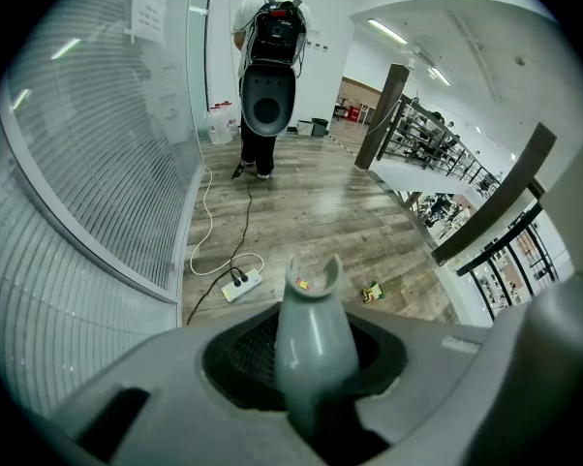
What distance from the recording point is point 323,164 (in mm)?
1732

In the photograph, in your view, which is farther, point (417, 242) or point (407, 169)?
point (407, 169)

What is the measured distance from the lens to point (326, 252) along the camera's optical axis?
3.116ft

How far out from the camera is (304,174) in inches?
59.30

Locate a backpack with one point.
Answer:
(268, 75)

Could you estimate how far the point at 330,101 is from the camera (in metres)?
2.090

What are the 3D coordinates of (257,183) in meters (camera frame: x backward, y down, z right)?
(-1.316, -0.463, -0.324)

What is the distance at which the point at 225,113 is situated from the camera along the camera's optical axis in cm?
163.4

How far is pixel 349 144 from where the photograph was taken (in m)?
2.454

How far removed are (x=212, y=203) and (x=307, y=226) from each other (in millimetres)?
782

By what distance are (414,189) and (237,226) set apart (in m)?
3.576

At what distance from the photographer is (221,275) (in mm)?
778

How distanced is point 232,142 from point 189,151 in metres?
1.066

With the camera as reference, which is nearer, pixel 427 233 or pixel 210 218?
pixel 210 218

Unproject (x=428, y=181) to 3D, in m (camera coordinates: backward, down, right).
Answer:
(-2.512, -1.188, 3.168)

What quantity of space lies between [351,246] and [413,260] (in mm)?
584

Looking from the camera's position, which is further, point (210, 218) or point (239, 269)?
point (210, 218)

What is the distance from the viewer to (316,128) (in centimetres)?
234.2
